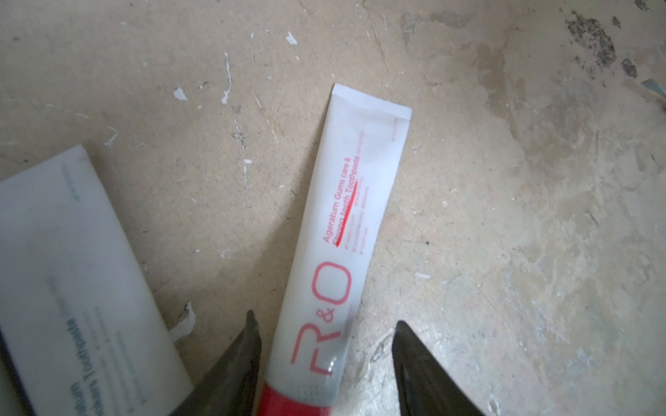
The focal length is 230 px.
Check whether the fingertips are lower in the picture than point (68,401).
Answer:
No.
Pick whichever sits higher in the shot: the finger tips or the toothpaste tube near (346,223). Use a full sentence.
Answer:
The toothpaste tube near (346,223) is higher in the shot.
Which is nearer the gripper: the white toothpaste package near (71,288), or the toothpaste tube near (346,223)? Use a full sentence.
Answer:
Of the two candidates, the white toothpaste package near (71,288) and the toothpaste tube near (346,223), the one nearest the TCP is the toothpaste tube.
